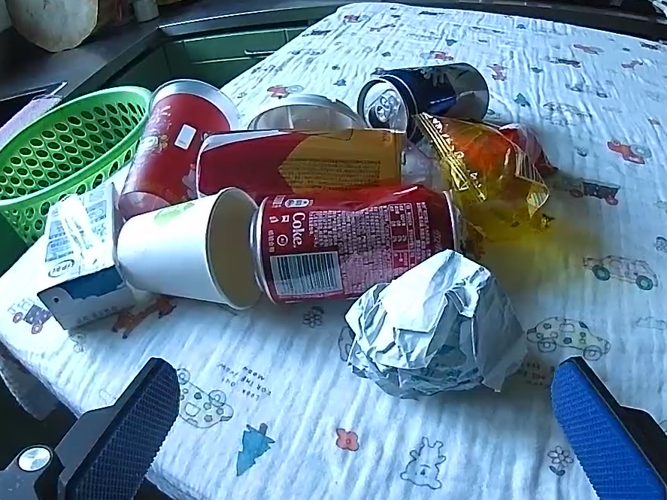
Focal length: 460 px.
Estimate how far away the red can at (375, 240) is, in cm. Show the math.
Actual span ≈ 11.0 cm
Opposite edges: (255, 251), (456, 233)
Apparent span = √((456 - 255)² + (251 - 233)²) = 202 px
Depth = focal length · actual span / apparent span = 460 · 11.0 / 202 = 25.0 cm
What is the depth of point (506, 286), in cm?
28.2
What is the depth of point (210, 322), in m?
0.28
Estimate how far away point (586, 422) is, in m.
0.09
